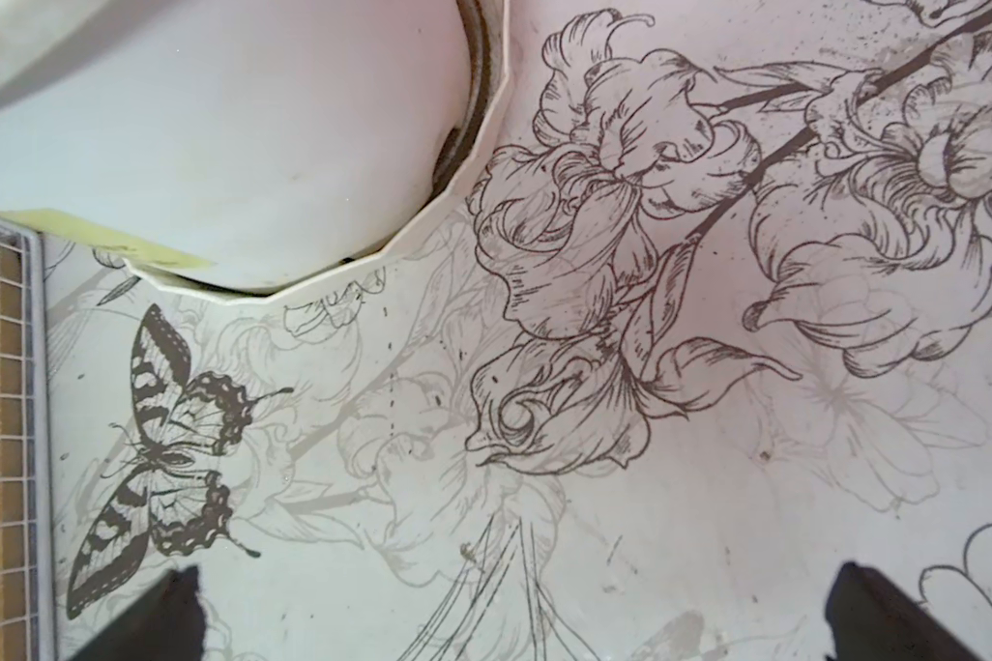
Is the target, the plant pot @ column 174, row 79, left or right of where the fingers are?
Pretty sure it's left.
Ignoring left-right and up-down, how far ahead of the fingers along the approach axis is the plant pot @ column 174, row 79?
Around 0.051 m forward.
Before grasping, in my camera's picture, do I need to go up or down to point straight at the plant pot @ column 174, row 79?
Needs to go up.
